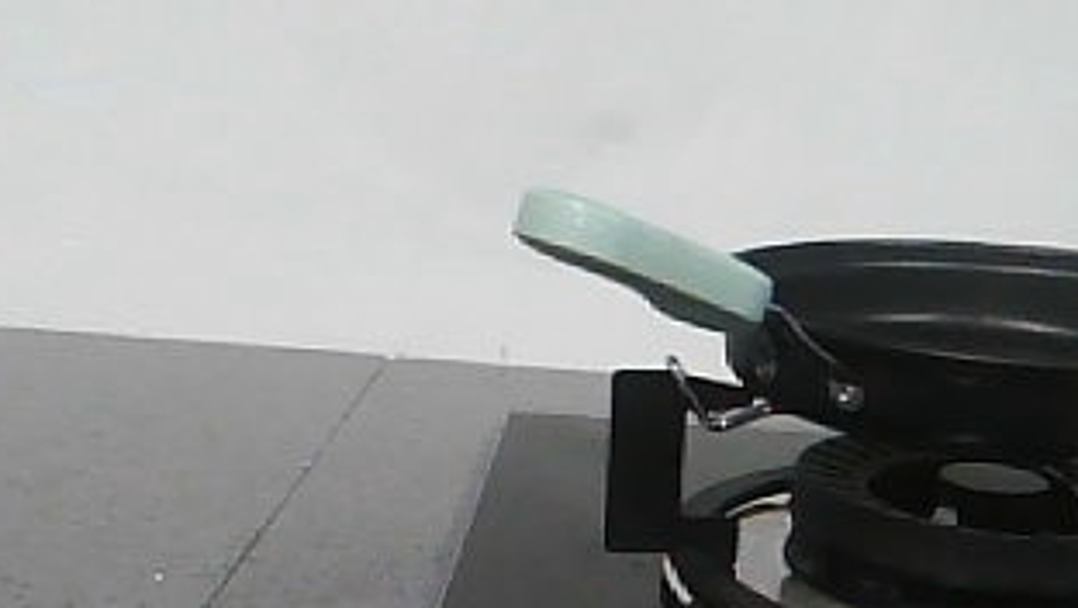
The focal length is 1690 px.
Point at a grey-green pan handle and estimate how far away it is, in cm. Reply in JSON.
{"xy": [706, 288], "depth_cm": 34.7}
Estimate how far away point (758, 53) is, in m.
0.697
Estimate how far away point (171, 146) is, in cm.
70.6
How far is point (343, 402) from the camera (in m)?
0.654
